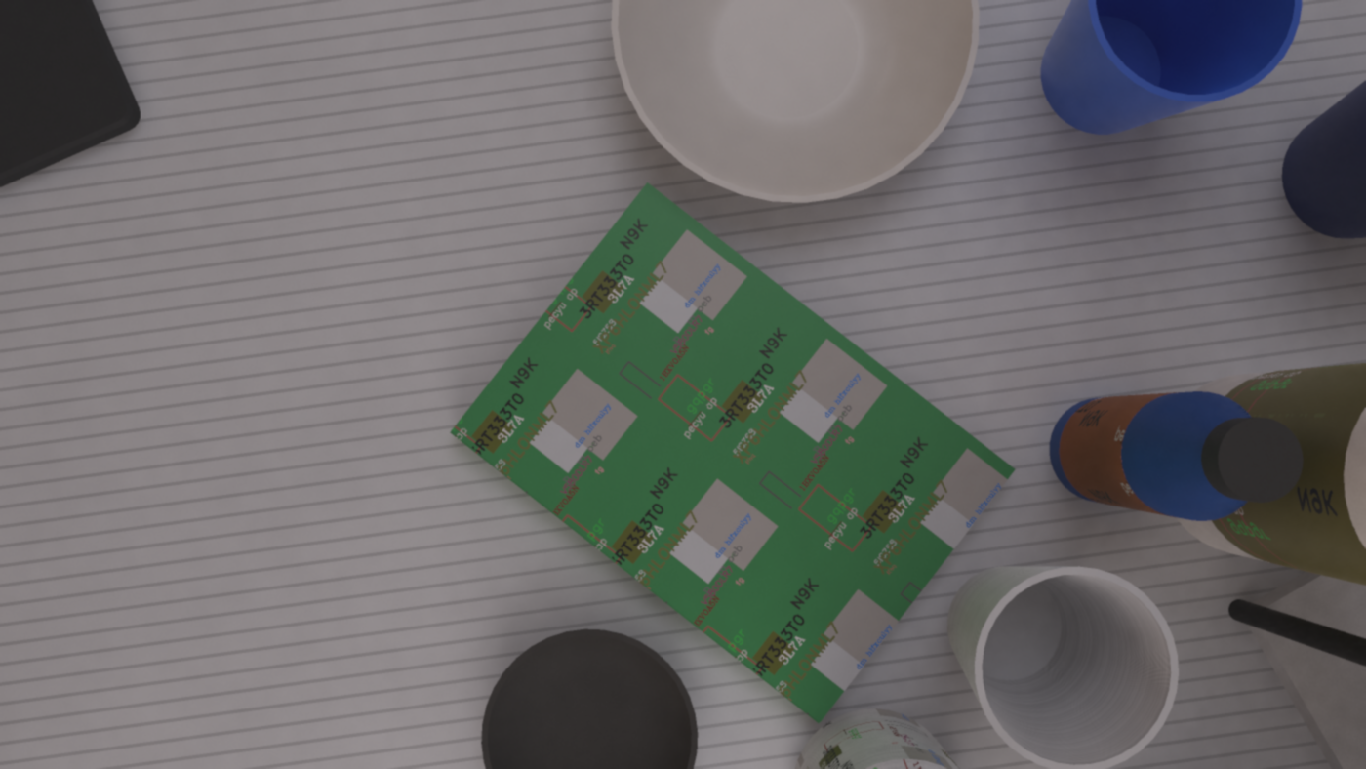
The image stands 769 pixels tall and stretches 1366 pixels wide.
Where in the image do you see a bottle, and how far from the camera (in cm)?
[1173, 454], 42.8 cm

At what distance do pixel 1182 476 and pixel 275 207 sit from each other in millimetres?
425

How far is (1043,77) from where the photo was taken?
55.1 centimetres

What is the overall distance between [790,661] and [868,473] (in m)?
0.095

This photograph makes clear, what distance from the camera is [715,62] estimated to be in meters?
0.553

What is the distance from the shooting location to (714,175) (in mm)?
516

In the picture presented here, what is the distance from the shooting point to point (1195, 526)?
534mm

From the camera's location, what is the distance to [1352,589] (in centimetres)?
53.5

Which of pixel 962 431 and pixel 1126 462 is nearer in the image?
pixel 1126 462

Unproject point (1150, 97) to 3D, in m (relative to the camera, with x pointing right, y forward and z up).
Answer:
(0.190, 0.461, 0.117)

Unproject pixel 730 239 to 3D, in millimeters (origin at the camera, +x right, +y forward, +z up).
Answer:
(23, 554, 71)

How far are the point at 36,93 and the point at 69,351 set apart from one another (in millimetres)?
125

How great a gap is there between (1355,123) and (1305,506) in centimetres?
17.3

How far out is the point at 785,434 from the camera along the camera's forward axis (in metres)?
0.534

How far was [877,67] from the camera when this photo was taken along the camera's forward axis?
1.813 feet

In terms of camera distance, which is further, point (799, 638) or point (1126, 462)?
point (799, 638)

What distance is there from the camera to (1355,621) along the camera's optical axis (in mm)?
535
